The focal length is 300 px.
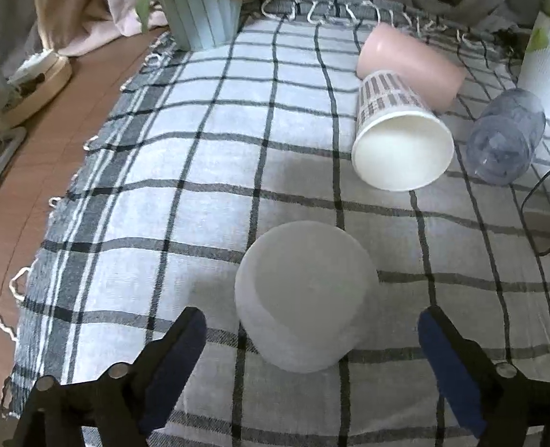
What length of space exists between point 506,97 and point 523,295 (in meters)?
0.187

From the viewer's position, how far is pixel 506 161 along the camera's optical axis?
0.192 meters

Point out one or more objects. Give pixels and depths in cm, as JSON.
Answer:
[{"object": "plaid cloth", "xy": [170, 172], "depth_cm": 22.6}, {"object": "frosted white cup", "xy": [303, 296], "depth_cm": 11.0}]

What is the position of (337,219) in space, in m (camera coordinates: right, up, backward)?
(0.043, 0.003, -0.199)

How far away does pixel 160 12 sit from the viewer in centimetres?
44.1

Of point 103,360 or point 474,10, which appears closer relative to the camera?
point 103,360

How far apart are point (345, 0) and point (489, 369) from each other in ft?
1.727

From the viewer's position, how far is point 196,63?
329 mm

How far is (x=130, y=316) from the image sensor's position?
0.544 feet

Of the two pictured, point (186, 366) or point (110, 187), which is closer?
point (186, 366)

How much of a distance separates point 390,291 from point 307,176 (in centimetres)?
10.3

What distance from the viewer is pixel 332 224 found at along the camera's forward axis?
0.646 feet

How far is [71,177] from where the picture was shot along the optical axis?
239mm

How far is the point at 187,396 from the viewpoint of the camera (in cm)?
14.1

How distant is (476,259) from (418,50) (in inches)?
8.05

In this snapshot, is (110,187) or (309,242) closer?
(309,242)

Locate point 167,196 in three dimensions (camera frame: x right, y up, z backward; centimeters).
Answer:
(-8.2, 2.0, -21.4)

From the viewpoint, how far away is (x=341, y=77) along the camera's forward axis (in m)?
0.300
